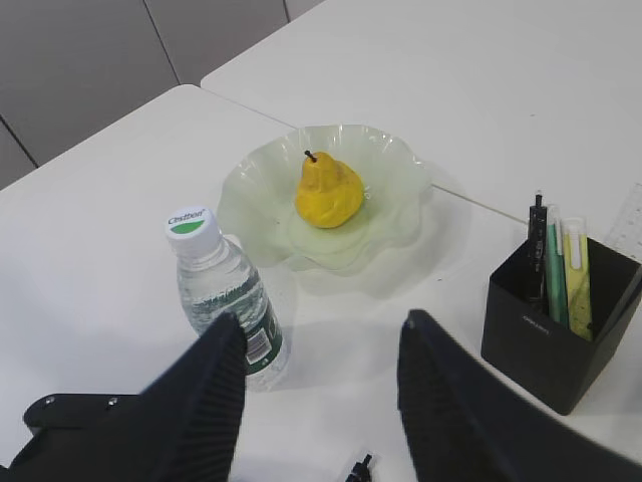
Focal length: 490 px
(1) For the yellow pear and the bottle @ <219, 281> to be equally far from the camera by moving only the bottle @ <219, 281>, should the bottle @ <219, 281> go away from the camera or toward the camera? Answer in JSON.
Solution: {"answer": "away from the camera"}
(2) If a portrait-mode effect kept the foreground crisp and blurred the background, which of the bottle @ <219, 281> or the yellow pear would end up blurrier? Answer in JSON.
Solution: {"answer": "the yellow pear"}
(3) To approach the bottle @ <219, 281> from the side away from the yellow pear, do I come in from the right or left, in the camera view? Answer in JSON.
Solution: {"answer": "left"}
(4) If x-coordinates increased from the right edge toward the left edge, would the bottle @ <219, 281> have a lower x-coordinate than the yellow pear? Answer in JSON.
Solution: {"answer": "no"}
